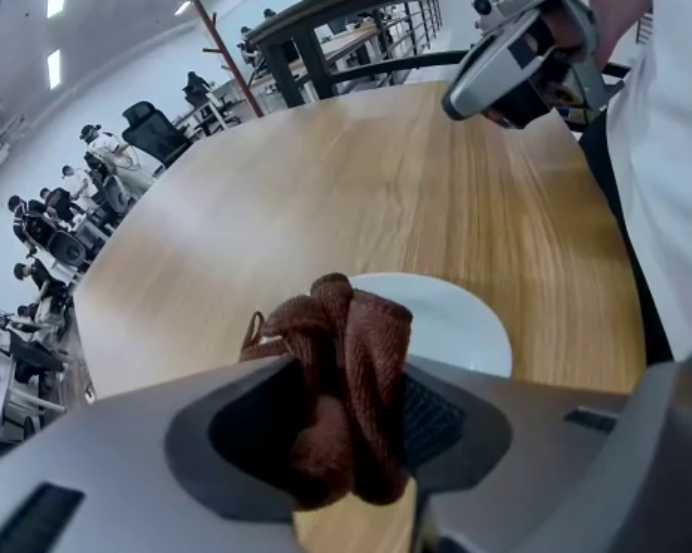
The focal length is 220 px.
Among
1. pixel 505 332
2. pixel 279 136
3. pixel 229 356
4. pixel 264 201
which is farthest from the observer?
pixel 279 136

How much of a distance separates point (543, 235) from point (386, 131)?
10.75 inches

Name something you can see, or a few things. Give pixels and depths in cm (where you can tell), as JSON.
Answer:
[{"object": "plate", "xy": [462, 323], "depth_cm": 15.8}, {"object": "cloth", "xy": [344, 376]}]

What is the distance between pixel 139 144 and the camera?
105.2cm

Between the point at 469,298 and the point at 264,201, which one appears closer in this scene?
the point at 469,298

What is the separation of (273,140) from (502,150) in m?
0.44

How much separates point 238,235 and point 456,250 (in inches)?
10.37

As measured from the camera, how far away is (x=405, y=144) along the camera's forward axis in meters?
0.28

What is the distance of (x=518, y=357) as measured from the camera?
0.452 ft

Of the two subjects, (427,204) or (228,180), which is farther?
(228,180)

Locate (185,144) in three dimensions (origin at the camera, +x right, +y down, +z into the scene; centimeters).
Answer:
(-126.5, -100.0, 132.4)

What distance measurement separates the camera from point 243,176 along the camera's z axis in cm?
37.4

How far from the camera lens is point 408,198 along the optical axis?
233 mm

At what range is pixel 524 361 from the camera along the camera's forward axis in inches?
5.31

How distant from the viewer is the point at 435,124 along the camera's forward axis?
0.29 meters

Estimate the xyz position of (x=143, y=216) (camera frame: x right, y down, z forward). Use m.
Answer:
(-0.571, -0.152, 0.481)

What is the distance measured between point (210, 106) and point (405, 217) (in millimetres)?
3557

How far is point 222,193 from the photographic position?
0.36 meters
